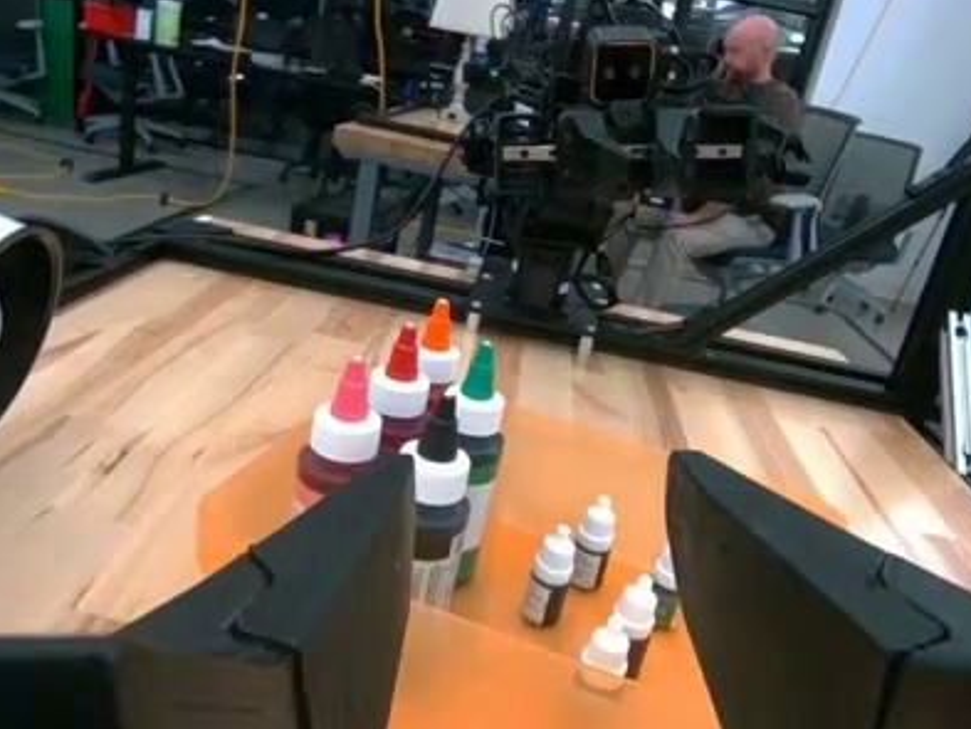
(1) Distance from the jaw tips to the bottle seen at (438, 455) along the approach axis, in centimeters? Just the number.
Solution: 18.6
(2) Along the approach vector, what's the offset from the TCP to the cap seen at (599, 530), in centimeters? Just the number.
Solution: 25.6
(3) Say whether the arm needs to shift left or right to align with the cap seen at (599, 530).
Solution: right
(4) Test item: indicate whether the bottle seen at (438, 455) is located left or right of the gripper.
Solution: left
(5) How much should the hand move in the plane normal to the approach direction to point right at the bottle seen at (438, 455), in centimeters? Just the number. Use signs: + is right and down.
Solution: -2.5, 9.0
